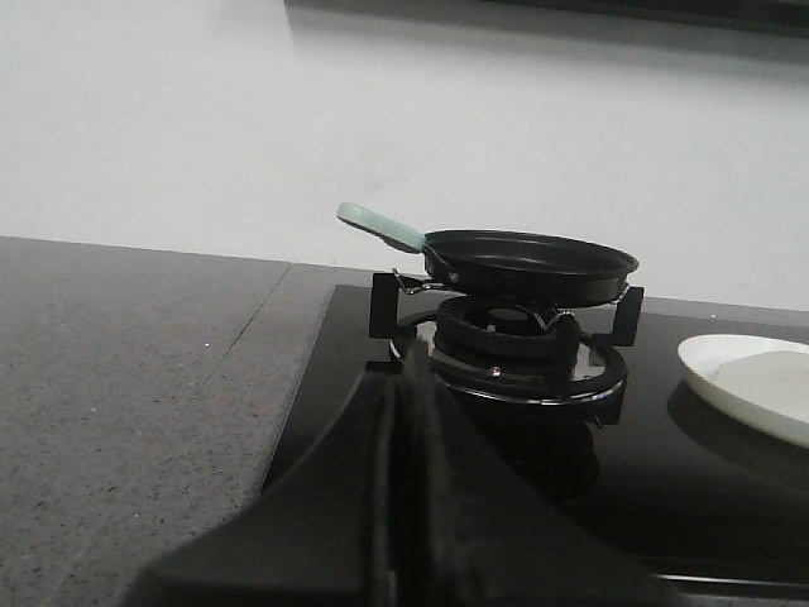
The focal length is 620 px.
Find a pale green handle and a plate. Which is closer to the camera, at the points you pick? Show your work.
Pale green handle: at (379, 226), depth ~ 41.0 cm
Plate: at (727, 366), depth ~ 49.6 cm
Comparison: 41.0 < 49.6
Closer to the camera: pale green handle
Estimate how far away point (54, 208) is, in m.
0.721
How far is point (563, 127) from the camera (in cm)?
70.8
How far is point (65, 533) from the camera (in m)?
0.256
